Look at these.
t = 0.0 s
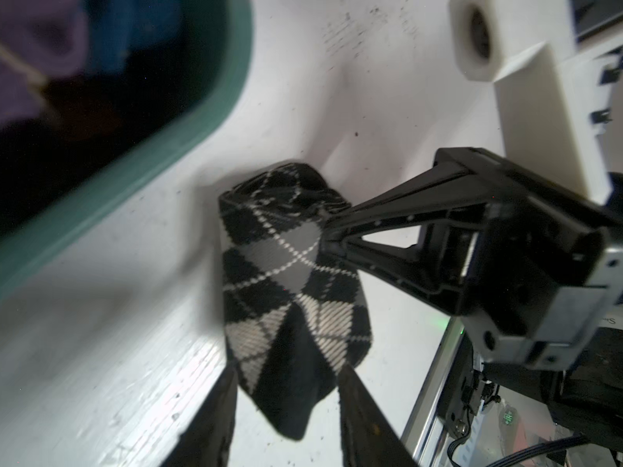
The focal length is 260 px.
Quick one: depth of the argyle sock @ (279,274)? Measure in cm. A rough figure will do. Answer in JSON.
{"answer_cm": 12}
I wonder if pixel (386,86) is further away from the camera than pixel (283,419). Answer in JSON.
{"answer": true}
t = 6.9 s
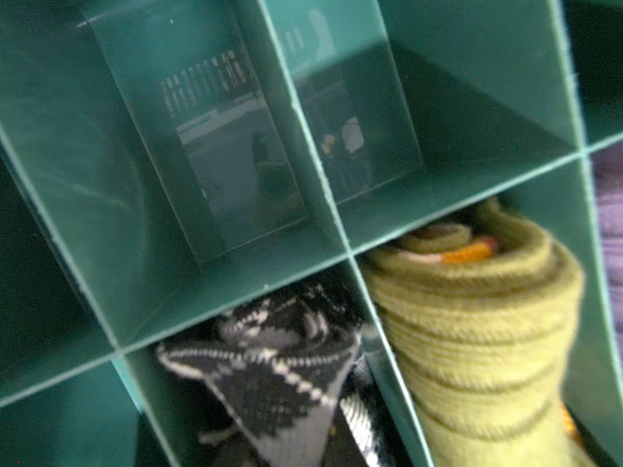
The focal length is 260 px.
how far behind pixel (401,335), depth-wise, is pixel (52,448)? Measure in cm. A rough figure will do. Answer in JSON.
{"answer_cm": 2}
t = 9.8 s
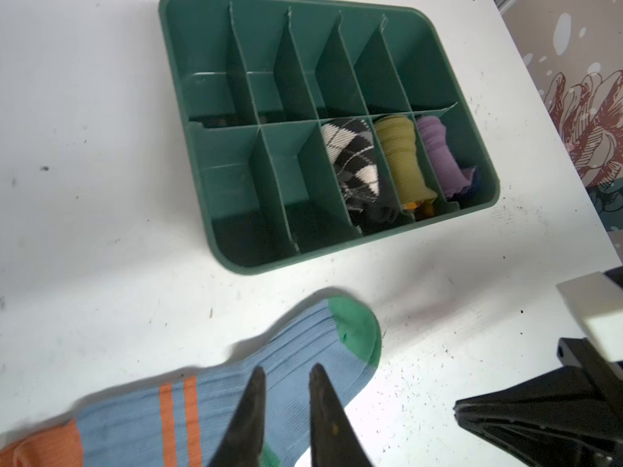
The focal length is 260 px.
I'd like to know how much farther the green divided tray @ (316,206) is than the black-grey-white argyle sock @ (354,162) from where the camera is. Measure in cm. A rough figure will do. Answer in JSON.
{"answer_cm": 5}
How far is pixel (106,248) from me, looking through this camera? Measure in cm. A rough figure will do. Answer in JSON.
{"answer_cm": 22}
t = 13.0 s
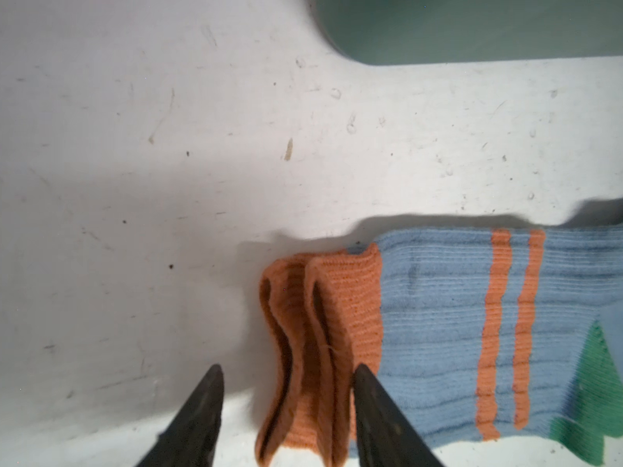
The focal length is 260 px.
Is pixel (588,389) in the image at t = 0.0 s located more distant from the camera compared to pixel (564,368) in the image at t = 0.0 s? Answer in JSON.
{"answer": true}
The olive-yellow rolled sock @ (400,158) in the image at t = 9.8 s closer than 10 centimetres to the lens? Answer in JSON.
{"answer": false}
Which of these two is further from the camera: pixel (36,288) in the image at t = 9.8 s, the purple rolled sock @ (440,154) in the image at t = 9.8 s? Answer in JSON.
{"answer": "purple rolled sock @ (440,154) in the image at t = 9.8 s"}
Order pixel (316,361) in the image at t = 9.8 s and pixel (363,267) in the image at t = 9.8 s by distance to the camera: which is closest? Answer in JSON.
{"answer": "pixel (316,361) in the image at t = 9.8 s"}
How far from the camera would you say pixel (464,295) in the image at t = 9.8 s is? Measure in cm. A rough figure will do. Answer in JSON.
{"answer_cm": 36}
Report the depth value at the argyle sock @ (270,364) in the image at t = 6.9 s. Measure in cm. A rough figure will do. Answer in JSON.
{"answer_cm": 6}
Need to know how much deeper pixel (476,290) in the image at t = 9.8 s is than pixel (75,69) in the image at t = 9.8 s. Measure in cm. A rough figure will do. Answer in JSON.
{"answer_cm": 13}
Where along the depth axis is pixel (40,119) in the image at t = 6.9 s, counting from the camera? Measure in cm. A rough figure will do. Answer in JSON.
{"answer_cm": 6}
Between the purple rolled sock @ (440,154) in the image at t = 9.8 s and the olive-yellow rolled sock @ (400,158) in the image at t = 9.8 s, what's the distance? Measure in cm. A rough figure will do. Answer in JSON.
{"answer_cm": 6}
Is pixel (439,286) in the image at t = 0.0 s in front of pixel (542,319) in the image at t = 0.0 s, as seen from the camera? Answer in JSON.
{"answer": false}
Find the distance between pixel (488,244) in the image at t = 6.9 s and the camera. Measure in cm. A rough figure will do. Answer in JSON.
{"answer_cm": 6}
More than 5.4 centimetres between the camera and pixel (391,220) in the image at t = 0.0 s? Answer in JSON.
{"answer": true}
